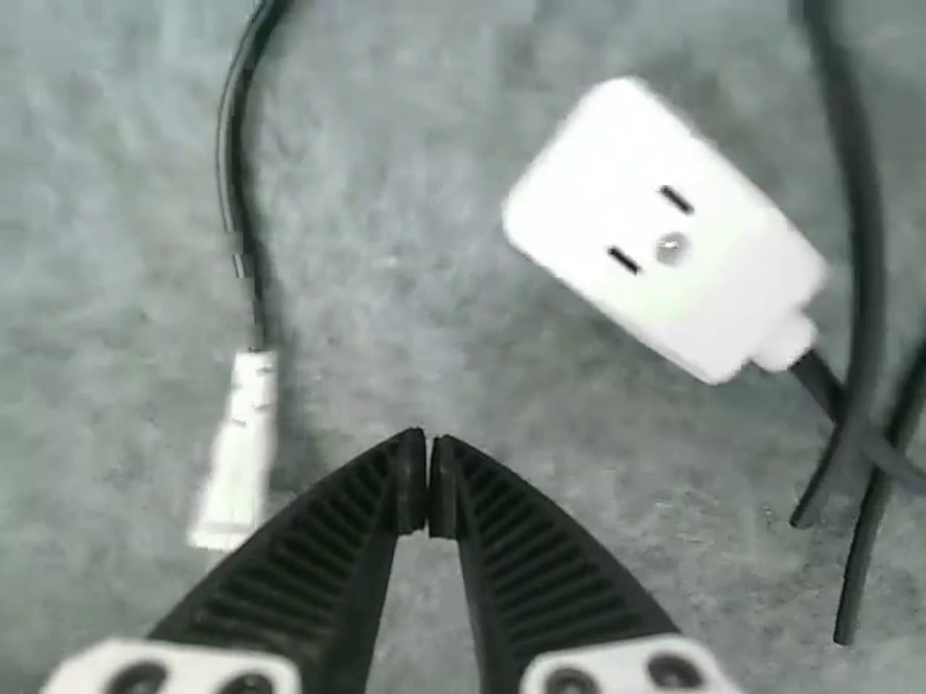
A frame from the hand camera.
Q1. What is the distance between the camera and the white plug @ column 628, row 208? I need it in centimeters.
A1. 10.3

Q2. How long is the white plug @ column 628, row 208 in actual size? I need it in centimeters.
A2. 5.8

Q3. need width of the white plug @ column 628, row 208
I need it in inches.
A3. 1.2

